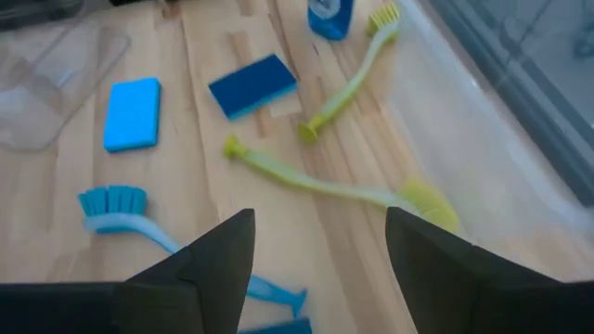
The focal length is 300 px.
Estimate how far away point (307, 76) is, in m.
0.418
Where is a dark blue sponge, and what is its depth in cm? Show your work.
Position in the image: (263, 82)
Opposite edges: (219, 103), (287, 69)
Apparent size = sqrt((287 - 219)^2 + (103 - 69)^2) = 76 px
True size ≈ 10.3 cm
Depth = focal length * true size / apparent size = 300 * 10.3 / 76 = 40.7 cm
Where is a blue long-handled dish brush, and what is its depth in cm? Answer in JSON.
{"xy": [114, 203], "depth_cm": 31.6}
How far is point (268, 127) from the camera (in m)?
0.384
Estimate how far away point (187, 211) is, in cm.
33.9
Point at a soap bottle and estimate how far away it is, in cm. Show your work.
Position in the image: (337, 19)
Opposite edges: (308, 20), (350, 20)
Apparent size = 350 - 308 = 42 px
True size ≈ 6.1 cm
Depth = focal length * true size / apparent size = 300 * 6.1 / 42 = 43.6 cm
